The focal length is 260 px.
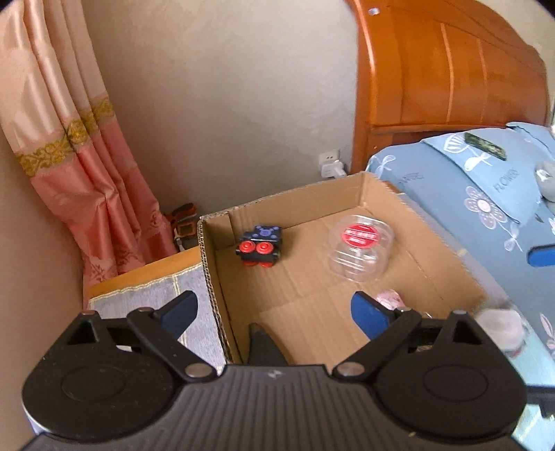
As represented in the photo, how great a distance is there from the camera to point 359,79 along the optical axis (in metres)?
0.660

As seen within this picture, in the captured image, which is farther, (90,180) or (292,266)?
(90,180)

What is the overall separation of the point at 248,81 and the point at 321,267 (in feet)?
2.093

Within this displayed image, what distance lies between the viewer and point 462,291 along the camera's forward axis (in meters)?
0.223

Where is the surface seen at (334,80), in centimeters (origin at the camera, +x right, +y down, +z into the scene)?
(20.2, -51.6, 74.8)

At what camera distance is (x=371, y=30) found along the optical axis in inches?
20.32

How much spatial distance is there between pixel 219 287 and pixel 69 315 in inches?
18.12

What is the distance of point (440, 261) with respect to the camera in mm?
254

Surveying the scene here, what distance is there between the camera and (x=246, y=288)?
30.5 cm

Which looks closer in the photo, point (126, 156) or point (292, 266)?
point (292, 266)

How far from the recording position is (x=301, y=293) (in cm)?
29.4

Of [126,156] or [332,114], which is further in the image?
[332,114]

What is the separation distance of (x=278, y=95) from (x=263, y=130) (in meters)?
0.129

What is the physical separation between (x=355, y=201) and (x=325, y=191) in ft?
0.208

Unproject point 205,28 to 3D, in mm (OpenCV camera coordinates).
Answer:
(-192, -571, 535)

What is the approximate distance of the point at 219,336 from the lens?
0.203 metres

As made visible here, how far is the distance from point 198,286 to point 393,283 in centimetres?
24.7

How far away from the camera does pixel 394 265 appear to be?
30.2cm

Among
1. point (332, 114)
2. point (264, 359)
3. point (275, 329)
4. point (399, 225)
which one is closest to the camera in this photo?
point (264, 359)

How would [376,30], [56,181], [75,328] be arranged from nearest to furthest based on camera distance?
1. [75,328]
2. [56,181]
3. [376,30]

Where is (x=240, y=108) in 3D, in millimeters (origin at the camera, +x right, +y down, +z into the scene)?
(-108, -392, 740)

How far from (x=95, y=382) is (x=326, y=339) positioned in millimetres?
239

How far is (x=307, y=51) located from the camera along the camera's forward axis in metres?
0.659
